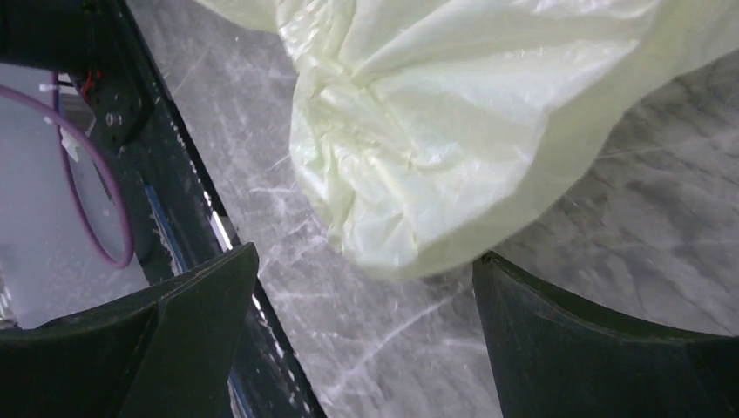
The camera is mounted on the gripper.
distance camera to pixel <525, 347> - 95 millimetres.
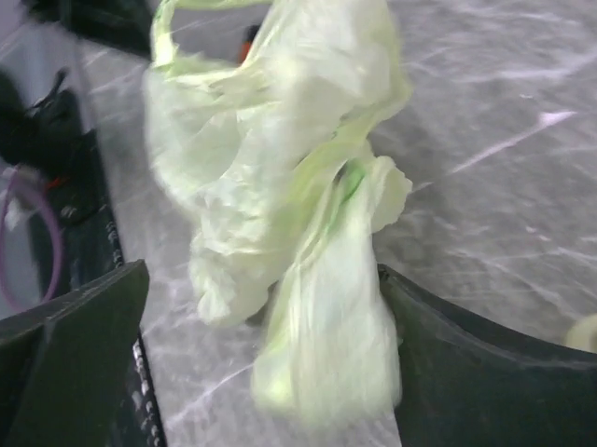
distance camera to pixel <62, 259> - 465 millimetres.
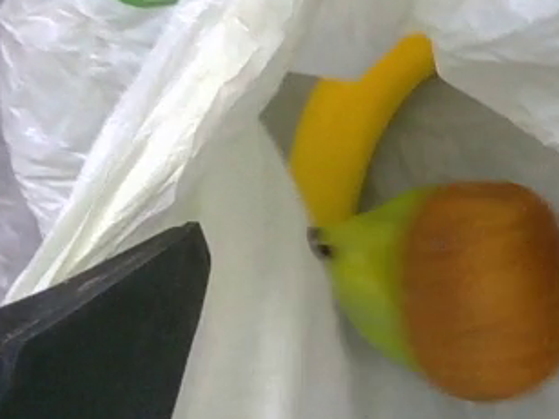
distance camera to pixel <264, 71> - 122 millimetres.
